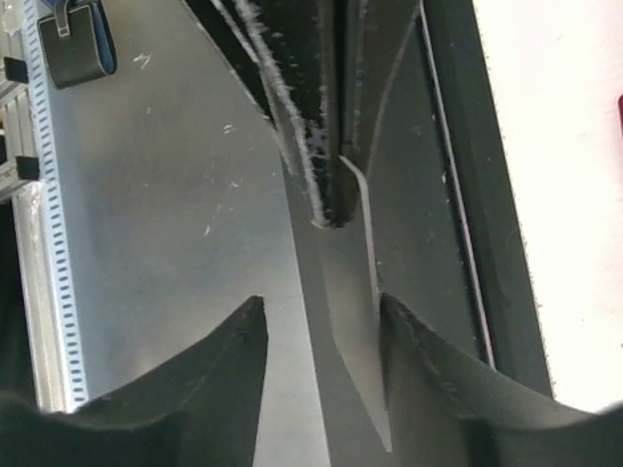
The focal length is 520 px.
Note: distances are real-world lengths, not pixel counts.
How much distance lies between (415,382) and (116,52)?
54.2 cm

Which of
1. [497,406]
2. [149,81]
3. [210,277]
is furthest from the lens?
[149,81]

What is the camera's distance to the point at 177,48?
1.584ft

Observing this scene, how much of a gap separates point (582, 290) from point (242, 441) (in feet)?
0.804

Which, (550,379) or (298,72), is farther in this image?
(550,379)

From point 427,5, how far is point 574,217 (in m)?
0.167

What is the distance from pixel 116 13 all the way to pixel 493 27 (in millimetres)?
397

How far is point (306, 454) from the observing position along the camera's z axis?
39.8cm

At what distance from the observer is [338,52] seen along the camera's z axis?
3.92 inches

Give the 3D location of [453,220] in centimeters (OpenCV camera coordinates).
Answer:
(9.0, -0.8, 32.7)

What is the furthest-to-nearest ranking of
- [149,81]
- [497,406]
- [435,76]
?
[149,81] → [435,76] → [497,406]

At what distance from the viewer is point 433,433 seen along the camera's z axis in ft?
0.242

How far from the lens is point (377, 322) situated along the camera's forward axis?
0.148 meters

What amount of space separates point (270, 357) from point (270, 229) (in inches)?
4.06

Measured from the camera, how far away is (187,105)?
0.475 meters

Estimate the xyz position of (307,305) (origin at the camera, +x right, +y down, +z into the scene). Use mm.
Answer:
(-3, 55, 395)

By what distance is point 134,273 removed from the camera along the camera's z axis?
529 mm

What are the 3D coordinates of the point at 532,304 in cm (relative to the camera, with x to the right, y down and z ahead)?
(13.0, 4.2, 30.0)

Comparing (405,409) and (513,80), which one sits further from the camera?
(513,80)

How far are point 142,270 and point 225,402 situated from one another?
1.511 feet

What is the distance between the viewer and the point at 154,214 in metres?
0.507

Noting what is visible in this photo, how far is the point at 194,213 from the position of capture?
47.1cm

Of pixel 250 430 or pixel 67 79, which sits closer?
pixel 250 430
